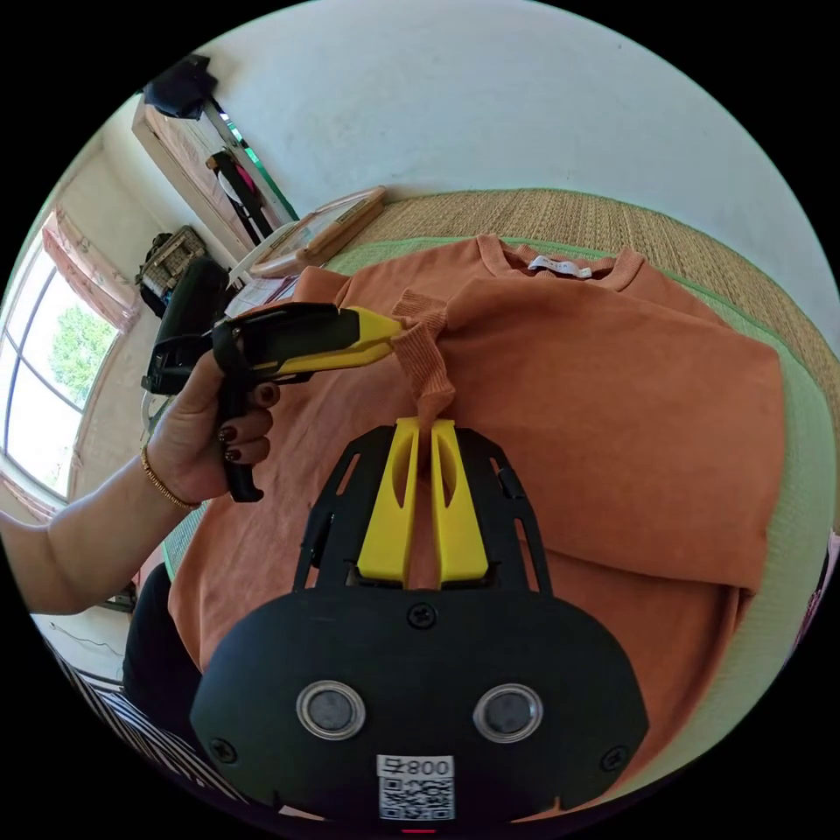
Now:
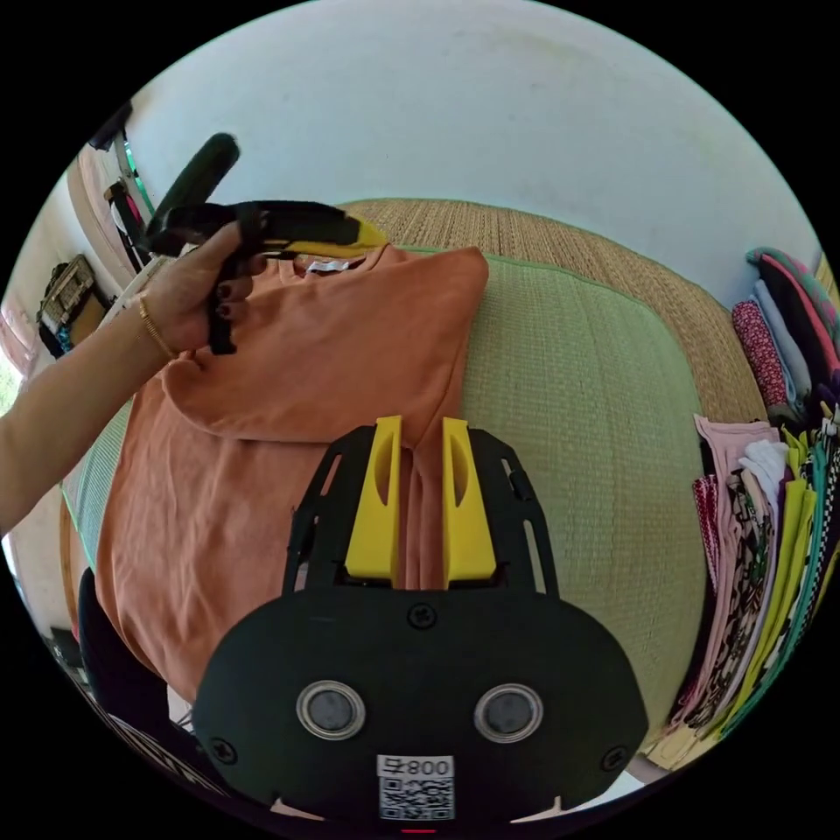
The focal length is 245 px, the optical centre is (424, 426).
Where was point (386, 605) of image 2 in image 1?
on the gripper
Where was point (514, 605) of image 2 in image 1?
on the gripper
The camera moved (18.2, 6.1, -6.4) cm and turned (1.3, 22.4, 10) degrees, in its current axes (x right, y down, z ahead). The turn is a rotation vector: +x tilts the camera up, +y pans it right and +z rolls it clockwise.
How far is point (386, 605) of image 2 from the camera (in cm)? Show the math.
In image 1: it moves with the camera, so can't triangulate
Depth: about 4.7 cm
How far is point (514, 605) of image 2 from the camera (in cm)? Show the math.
In image 1: it moves with the camera, so can't triangulate
Depth: about 4.6 cm
